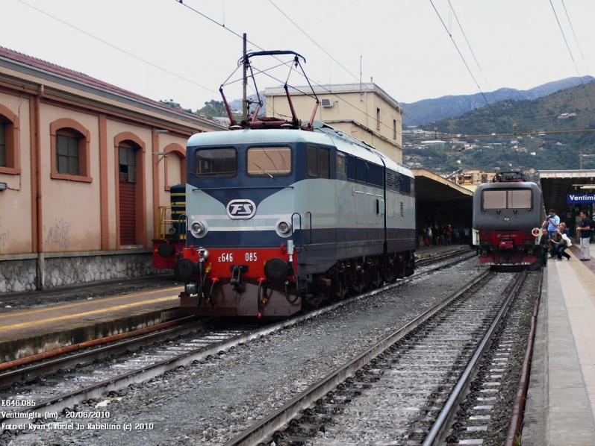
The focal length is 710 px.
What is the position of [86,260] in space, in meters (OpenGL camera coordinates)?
(-5.58, -1.00, -18.92)

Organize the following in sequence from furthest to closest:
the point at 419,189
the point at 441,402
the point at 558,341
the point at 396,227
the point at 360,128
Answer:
1. the point at 360,128
2. the point at 419,189
3. the point at 396,227
4. the point at 558,341
5. the point at 441,402

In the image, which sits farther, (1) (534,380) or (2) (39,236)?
(2) (39,236)

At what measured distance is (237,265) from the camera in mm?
11751

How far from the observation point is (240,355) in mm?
9336

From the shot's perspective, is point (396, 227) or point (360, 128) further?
point (360, 128)

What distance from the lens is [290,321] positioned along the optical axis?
12.1 m

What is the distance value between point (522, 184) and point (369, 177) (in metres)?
11.5

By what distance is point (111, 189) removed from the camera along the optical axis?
20.3 metres

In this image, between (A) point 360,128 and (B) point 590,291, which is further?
(A) point 360,128

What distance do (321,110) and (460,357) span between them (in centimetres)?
4374

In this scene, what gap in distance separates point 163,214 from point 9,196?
567 cm

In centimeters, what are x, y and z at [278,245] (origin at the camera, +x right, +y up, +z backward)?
(-31, -37, -1174)

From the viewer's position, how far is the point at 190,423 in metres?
6.14

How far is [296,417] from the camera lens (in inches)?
247

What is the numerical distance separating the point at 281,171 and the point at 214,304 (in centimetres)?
248

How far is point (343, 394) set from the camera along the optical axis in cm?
718

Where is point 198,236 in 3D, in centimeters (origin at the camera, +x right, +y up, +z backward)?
(-169, -23, -1213)

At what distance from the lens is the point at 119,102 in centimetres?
2028

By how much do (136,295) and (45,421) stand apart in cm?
907

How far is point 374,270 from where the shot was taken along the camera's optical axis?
58.5ft

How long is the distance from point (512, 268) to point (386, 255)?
11210mm

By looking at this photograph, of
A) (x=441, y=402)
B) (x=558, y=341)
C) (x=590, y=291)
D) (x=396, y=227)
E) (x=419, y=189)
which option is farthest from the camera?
(x=419, y=189)
